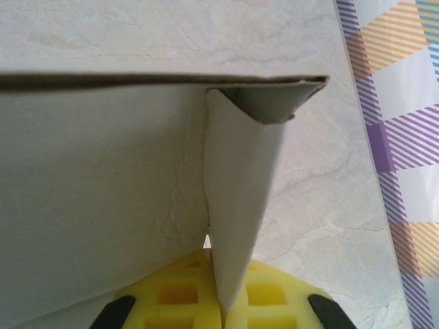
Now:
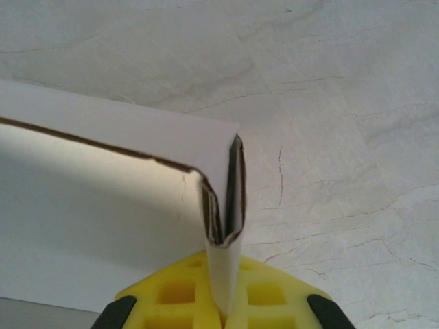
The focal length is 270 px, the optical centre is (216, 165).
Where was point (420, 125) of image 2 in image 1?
[301, 185]
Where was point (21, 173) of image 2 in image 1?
out of view
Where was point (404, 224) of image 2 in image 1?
[303, 261]
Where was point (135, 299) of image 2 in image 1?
on the gripper
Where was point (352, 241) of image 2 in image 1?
hidden
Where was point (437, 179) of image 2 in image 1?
[320, 222]
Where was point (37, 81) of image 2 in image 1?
out of view
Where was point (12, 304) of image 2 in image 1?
out of view
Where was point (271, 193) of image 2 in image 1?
hidden
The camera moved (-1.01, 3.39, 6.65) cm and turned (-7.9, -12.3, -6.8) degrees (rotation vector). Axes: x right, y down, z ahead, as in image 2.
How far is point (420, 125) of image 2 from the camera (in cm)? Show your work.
Match in image 1: (301, 185)
Lens distortion: small
Without the rotation = (301, 185) rotated by (7.9, 12.3, 6.8) degrees = (369, 162)
Shift in x = 369 - 420 = -51 px
Pixels from centre = 369 - 216 = 153 px
Depth = (focal length * move right - pixels from centre * move ahead) / shift = (270 * (-1.01) - 153 * 6.65) / (-51) = (-272.7 - 1017.45) / (-51) = -1290.15 / (-51) = 25.3 cm
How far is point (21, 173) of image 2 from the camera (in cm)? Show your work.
Match in image 1: out of view, so can't triangulate
Estimated depth ~ 17.0 cm
